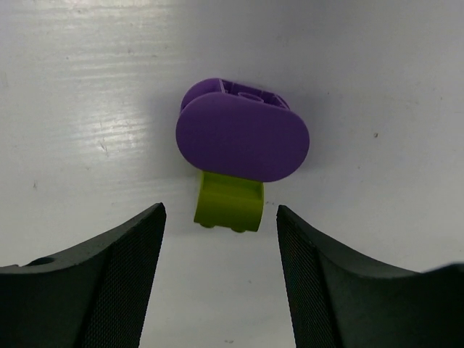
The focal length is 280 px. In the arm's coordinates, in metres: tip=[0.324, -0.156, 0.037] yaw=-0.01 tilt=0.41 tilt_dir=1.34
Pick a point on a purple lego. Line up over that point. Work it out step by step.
Purple lego: pixel (243, 135)
Spot straight below the gripper: (219, 209)
Error right in the image ~ 0.011 m
Error up in the image ~ 0.041 m
Image right, in the arm's axes = (cos(yaw), sin(yaw)) = (cos(-0.01), sin(-0.01)) = (1.000, -0.010)
Image up, in the arm's axes = (-sin(yaw), cos(yaw)) = (0.010, 1.000)
Move = error right * image right + error up * image up = 0.011 * (1.000, -0.010) + 0.041 * (0.010, 1.000) = (0.011, 0.041) m
New position = tip + move = (0.324, -0.156) + (0.011, 0.041) = (0.335, -0.115) m
Distance to move = sqrt(0.011**2 + 0.041**2) = 0.042 m
Lined up before moving (within 0.02 m)? 0.042 >= 0.02, so no
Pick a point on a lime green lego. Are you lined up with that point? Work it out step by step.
Lime green lego: pixel (229, 203)
Spot straight below the gripper: (219, 209)
Error right in the image ~ 0.004 m
Error up in the image ~ 0.011 m
Image right, in the arm's axes = (cos(yaw), sin(yaw)) = (cos(-0.01), sin(-0.01)) = (1.000, -0.010)
Image up, in the arm's axes = (-sin(yaw), cos(yaw)) = (0.010, 1.000)
Move = error right * image right + error up * image up = 0.004 * (1.000, -0.010) + 0.011 * (0.010, 1.000) = (0.004, 0.011) m
New position = tip + move = (0.324, -0.156) + (0.004, 0.011) = (0.328, -0.145) m
Distance to move = sqrt(0.004**2 + 0.011**2) = 0.012 m
Lined up (within 0.02 m)? 0.012 < 0.02, so yes
